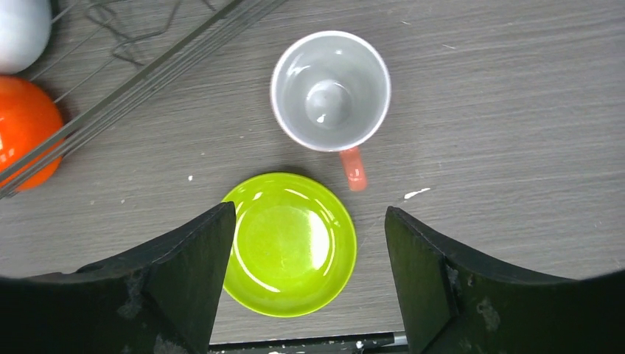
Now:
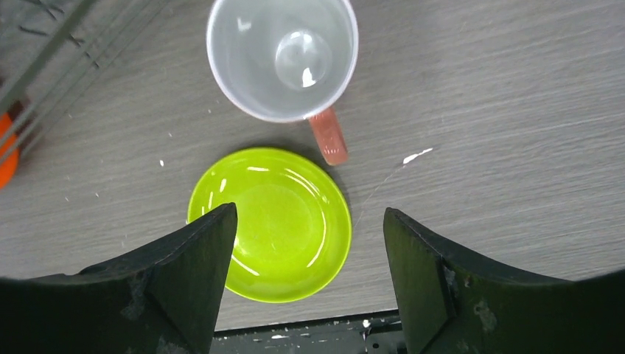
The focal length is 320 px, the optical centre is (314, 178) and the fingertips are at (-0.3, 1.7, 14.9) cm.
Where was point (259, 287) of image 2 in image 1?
[264, 300]
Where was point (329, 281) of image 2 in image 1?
[331, 299]
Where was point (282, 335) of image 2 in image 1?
[279, 352]
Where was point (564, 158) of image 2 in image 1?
[535, 206]
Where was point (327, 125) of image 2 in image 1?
[354, 157]
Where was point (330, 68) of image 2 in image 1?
[353, 113]
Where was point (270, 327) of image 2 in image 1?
[268, 343]
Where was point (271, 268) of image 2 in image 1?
[278, 284]
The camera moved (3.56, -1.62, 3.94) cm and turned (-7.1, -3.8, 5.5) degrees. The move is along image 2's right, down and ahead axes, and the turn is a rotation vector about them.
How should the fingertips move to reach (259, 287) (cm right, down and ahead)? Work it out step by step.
Match in image 1: (264, 300)
Lens distortion: small
Without the rotation = (264, 300) rotated by (7.1, 3.8, -5.5) degrees = (297, 259)
Disparity in x = 297 - 259 = 38 px
Pixels from centre = 297 - 314 = -17 px
Depth = (focal length * move right - pixels from centre * move ahead) / disparity = (320 * 3.56 - (-17) * 3.94) / 38 = (1139.2 - (-66.98)) / 38 = 1206.18 / 38 = 31.7 cm
Right of the camera = (x - centre x) * depth / focal length = (259 - 314) * 31.7 / 320 = -5.4 cm
Down from the camera = (y - centre y) * depth / focal length = (287 - 178) * 31.7 / 320 = 10.8 cm
Offset = (right, down, depth) - fingertips = (-5.4, 10.8, 31.7) - (-0.3, 1.7, 14.9) = (-5.1, 9.1, 16.8) cm
Between the fingers? no
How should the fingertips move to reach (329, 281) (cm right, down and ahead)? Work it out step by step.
Match in image 1: (331, 299)
Lens distortion: small
Without the rotation = (331, 299) rotated by (7.1, 3.8, -5.5) degrees = (361, 253)
Disparity in x = 361 - 329 = 32 px
Pixels from centre = 361 - 314 = 47 px
Depth = (focal length * move right - pixels from centre * move ahead) / disparity = (320 * 3.56 - 47 * 3.94) / 32 = (1139.2 - 185.18) / 32 = 954.02 / 32 = 29.8 cm
Right of the camera = (x - centre x) * depth / focal length = (329 - 314) * 29.8 / 320 = 1.4 cm
Down from the camera = (y - centre y) * depth / focal length = (281 - 178) * 29.8 / 320 = 9.6 cm
Offset = (right, down, depth) - fingertips = (1.4, 9.6, 29.8) - (-0.3, 1.7, 14.9) = (1.7, 7.9, 14.9) cm
Between the fingers? no
